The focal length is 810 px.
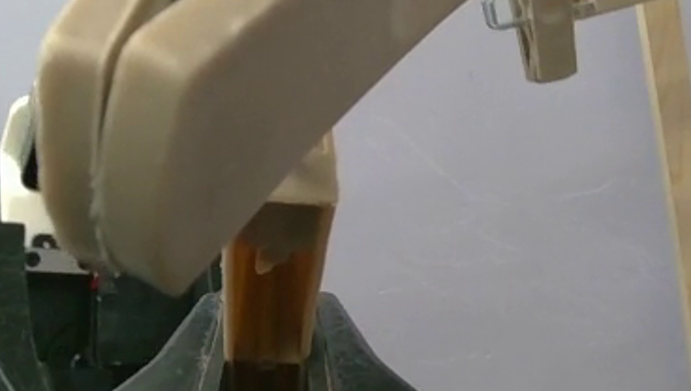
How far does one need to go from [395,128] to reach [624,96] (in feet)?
0.64

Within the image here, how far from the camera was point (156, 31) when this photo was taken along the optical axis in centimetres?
6.8

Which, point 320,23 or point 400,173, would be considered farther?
point 400,173

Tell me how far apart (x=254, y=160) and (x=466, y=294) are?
67.4 centimetres

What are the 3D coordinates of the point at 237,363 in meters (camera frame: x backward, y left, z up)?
(-0.112, 0.015, -0.023)

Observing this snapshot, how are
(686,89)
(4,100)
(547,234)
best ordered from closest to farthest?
(686,89)
(4,100)
(547,234)

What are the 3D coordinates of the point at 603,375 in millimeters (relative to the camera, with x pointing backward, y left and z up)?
(-759, -234, -165)

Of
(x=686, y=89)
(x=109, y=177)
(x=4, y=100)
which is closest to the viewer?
(x=109, y=177)

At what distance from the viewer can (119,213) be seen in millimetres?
71

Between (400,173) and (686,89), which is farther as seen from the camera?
(400,173)

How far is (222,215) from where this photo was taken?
8.0 cm

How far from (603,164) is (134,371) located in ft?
1.74

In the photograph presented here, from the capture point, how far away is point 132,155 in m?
0.07

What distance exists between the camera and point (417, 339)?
74.3 centimetres

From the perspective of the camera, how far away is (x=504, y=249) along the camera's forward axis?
0.73 metres

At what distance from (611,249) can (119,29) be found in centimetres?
71.7

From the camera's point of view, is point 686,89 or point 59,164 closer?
point 59,164

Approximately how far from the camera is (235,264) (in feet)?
0.35

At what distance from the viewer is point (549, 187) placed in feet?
2.38

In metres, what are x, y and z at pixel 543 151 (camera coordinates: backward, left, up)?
(-0.718, -0.169, 0.038)

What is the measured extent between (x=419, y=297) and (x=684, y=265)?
0.23 m

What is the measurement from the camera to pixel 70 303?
0.29m
